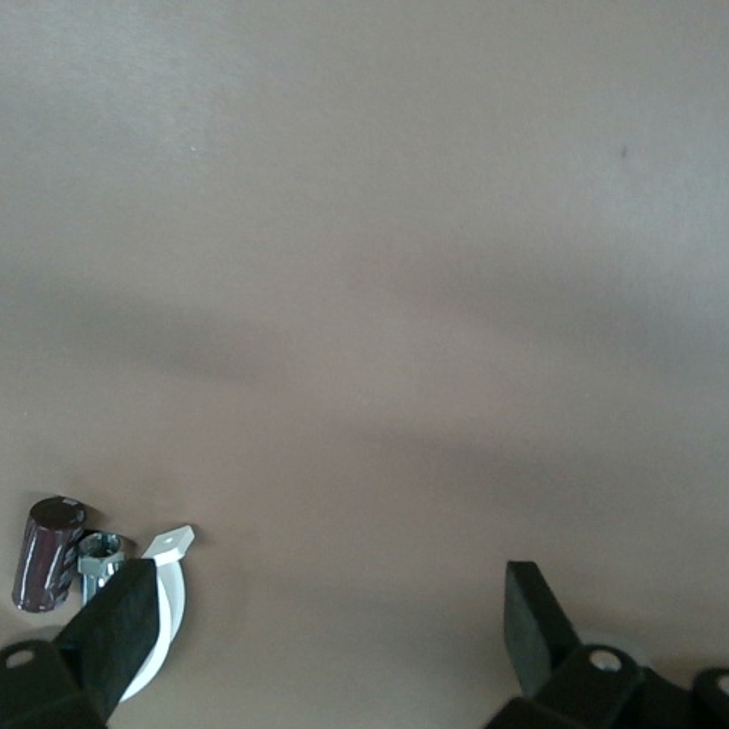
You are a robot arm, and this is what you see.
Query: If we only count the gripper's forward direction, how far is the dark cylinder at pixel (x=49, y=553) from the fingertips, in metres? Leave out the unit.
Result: 0.155
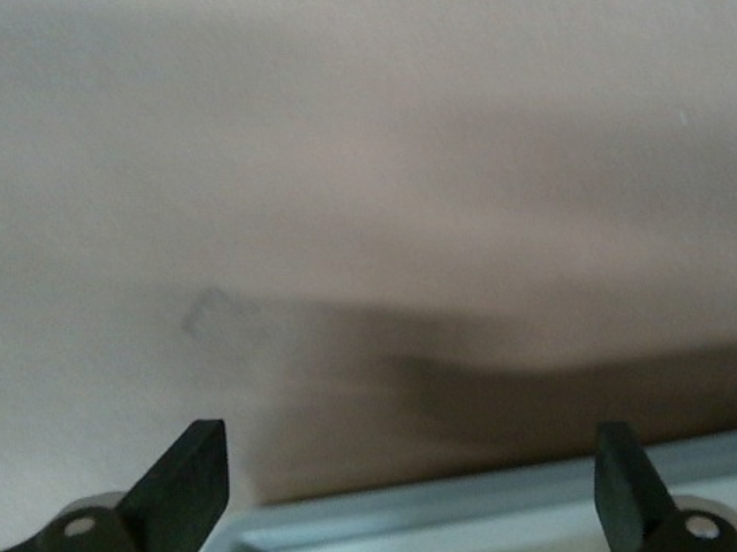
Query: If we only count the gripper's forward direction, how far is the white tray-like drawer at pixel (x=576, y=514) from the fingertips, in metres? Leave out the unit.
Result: 0.037
